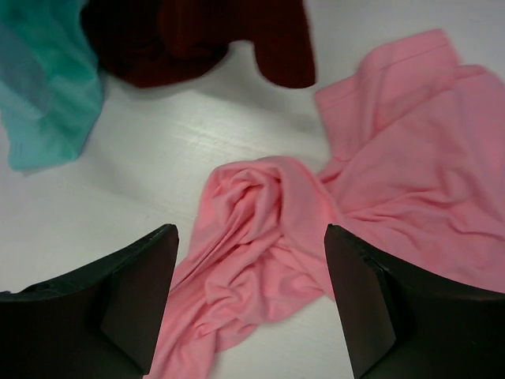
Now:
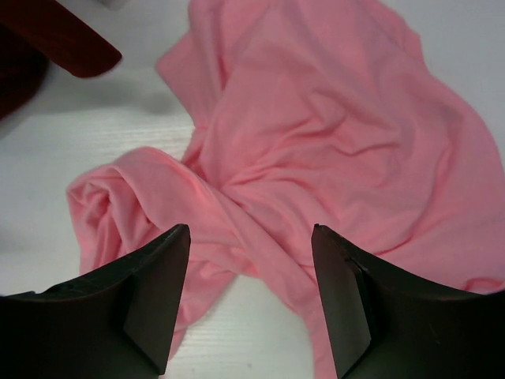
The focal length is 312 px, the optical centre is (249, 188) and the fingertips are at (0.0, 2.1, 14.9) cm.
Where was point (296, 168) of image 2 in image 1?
[411, 225]
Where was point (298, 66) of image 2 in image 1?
[447, 144]
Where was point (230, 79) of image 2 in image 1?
[384, 131]
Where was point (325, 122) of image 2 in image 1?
[450, 198]
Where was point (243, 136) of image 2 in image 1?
[372, 181]
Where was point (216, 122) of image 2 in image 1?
[357, 161]
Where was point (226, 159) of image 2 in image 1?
[350, 194]
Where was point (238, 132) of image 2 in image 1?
[370, 176]
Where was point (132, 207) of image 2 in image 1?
[272, 204]
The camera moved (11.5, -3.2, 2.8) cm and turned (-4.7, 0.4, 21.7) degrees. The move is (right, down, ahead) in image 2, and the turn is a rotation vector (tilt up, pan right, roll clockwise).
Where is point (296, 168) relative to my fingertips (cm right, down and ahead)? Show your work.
Match in image 1: (411, 225)
Lens distortion: small
With the camera's turn undone = (411, 225) rotated by (4.7, -0.4, -21.7) degrees = (406, 138)
Disparity in x = 406 - 296 = 110 px
Pixels from centre = 406 - 249 = 157 px
Depth = (focal length · move right - pixels from centre · move ahead) / disparity = (312 · 11.5 - 157 · 2.8) / 110 = (3588 - 439.6) / 110 = 3148.4 / 110 = 28.6 cm
Right of the camera = (x - centre x) · depth / focal length = (296 - 249) · 28.6 / 312 = 4.3 cm
Down from the camera = (y - centre y) · depth / focal length = (168 - 188) · 28.6 / 312 = -1.8 cm
Offset = (right, down, depth) - fingertips = (4.3, -1.8, 28.6) - (0.0, 2.1, 14.9) = (4.3, -3.9, 13.7) cm
Between the fingers? no
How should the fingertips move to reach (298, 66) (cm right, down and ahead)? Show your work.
Match in image 1: (447, 144)
Lens distortion: small
With the camera's turn undone = (447, 144) rotated by (4.7, -0.4, -21.7) degrees = (413, 47)
Disparity in x = 413 - 298 = 115 px
Pixels from centre = 413 - 249 = 164 px
Depth = (focal length · move right - pixels from centre · move ahead) / disparity = (312 · 11.5 - 164 · 2.8) / 115 = (3588 - 459.2) / 115 = 3128.8 / 115 = 27.2 cm
Right of the camera = (x - centre x) · depth / focal length = (298 - 249) · 27.2 / 312 = 4.3 cm
Down from the camera = (y - centre y) · depth / focal length = (66 - 188) · 27.2 / 312 = -10.6 cm
Offset = (right, down, depth) - fingertips = (4.3, -10.6, 27.2) - (0.0, 2.1, 14.9) = (4.3, -12.7, 12.3) cm
Between the fingers? no
